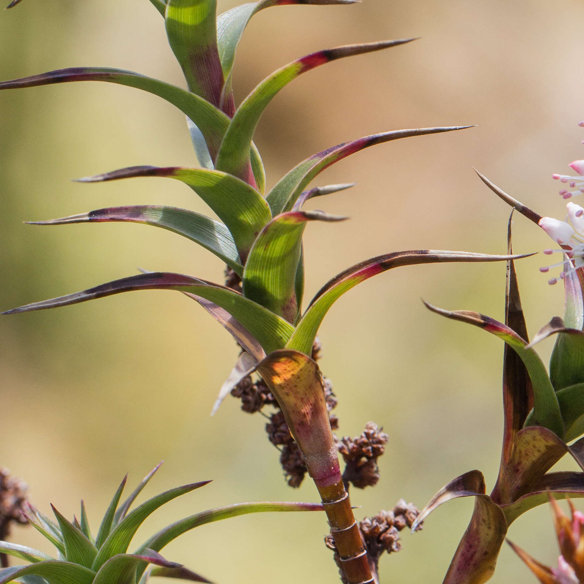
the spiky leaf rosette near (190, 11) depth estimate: 9.3 inches
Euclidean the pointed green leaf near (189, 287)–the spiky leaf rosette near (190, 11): 1.7 inches
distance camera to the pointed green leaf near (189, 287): 9.0 inches
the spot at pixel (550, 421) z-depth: 9.3 inches
